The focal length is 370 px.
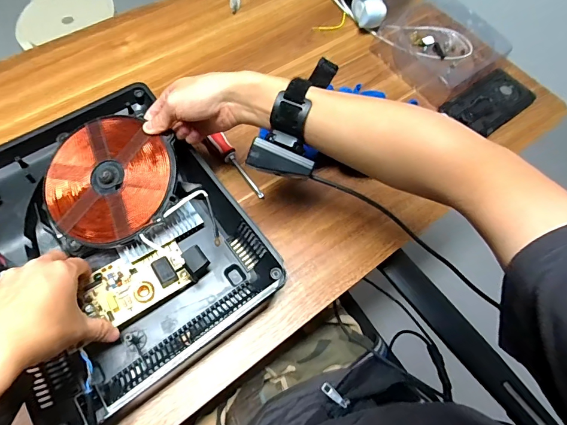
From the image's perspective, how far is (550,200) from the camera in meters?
0.289

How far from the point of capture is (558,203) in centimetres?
28.6

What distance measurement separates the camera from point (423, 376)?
63.7 centimetres

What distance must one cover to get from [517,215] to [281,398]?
1.245 ft

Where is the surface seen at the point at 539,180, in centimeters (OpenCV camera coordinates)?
(20.1, -2.6, 30.4)

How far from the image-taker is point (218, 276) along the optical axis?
437 mm

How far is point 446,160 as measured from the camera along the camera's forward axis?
1.055ft

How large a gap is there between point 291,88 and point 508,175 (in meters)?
0.202

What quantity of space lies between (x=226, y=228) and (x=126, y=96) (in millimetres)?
236

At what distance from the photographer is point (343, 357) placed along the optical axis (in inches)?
22.85

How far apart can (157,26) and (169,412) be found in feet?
1.954

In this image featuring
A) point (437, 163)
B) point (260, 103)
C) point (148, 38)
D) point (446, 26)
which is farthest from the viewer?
point (446, 26)

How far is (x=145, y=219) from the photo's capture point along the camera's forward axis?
0.402 meters

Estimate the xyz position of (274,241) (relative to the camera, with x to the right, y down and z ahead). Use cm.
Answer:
(-1.3, 3.7, 48.2)

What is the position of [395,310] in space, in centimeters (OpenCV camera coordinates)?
(20.5, 18.0, 70.6)

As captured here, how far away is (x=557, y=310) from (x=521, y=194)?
8.8 centimetres

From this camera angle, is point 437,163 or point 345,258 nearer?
point 437,163

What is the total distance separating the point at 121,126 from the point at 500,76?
23.64 inches

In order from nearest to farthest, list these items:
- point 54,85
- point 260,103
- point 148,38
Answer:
point 260,103 < point 54,85 < point 148,38

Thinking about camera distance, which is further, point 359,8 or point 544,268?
point 359,8

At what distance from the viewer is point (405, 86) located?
0.627 m

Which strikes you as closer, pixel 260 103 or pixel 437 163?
pixel 437 163

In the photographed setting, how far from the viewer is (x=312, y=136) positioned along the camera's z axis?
365mm
